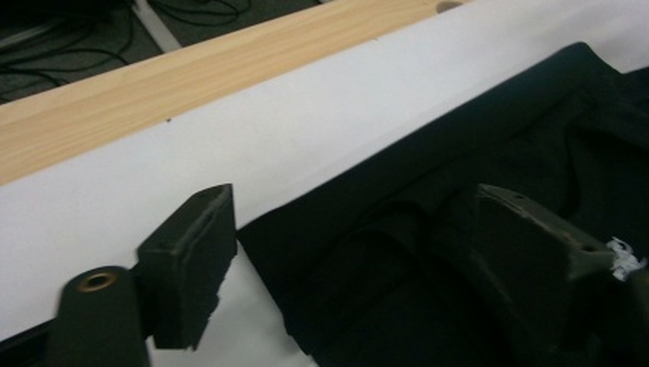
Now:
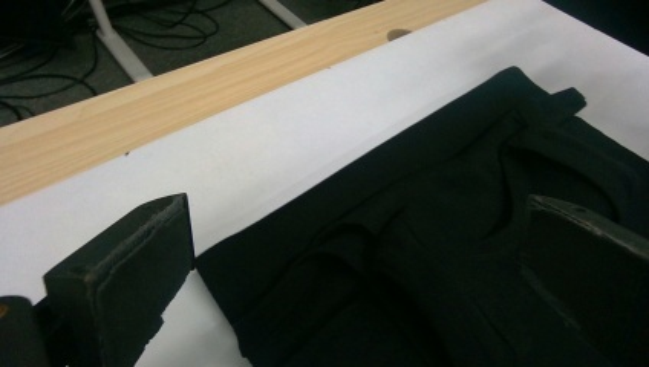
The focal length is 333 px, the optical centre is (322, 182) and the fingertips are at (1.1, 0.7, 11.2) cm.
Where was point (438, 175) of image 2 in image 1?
[499, 154]
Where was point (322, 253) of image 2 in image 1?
[372, 231]
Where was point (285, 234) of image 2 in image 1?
[331, 210]
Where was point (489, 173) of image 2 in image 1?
[553, 155]
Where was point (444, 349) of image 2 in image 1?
[503, 341]
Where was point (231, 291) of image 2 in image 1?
[275, 266]
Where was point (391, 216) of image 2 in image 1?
[447, 196]
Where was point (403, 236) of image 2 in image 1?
[462, 218]
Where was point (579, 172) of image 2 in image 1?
out of view
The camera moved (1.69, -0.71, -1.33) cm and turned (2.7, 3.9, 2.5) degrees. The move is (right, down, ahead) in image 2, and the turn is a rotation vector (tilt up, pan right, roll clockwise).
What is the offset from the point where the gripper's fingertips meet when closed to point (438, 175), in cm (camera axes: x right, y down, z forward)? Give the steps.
In image 1: (499, 154)
Lens distortion: small
Without the rotation = (499, 154) rotated by (-2.7, -3.9, -2.5) degrees = (469, 163)
Disparity in x = 469 - 438 = 31 px
Pixels from centre = 469 - 322 = 147 px
Depth = (focal length × move right - pixels from centre × move ahead) / disparity = (333 × 1.69 - 147 × (-1.33)) / 31 = (562.77 - (-195.51)) / 31 = 758.28 / 31 = 24.5 cm
Right of the camera = (x - centre x) × depth / focal length = (438 - 322) × 24.5 / 333 = 8.5 cm
Down from the camera = (y - centre y) × depth / focal length = (175 - 182) × 24.5 / 333 = -0.5 cm
Offset = (right, down, depth) - fingertips = (8.5, -0.5, 24.5) - (1.1, 0.7, 11.2) = (7.4, -1.2, 13.3) cm
If I closed now, would that point be between the fingertips? no
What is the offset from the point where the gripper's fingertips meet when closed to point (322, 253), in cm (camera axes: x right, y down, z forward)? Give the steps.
In image 1: (372, 231)
Lens distortion: small
Without the rotation = (372, 231) rotated by (-2.7, -3.9, -2.5) degrees = (352, 245)
Disparity in x = 352 - 322 = 30 px
Pixels from centre = 352 - 322 = 30 px
Depth = (focal length × move right - pixels from centre × move ahead) / disparity = (333 × 1.69 - 30 × (-1.33)) / 30 = (562.77 - (-39.9)) / 30 = 602.67 / 30 = 20.1 cm
Right of the camera = (x - centre x) × depth / focal length = (322 - 322) × 20.1 / 333 = 0.0 cm
Down from the camera = (y - centre y) × depth / focal length = (253 - 182) × 20.1 / 333 = 4.3 cm
Offset = (right, down, depth) - fingertips = (0.0, 4.3, 20.1) - (1.1, 0.7, 11.2) = (-1.1, 3.6, 8.9) cm
If I closed now, would that point be between the fingertips? no
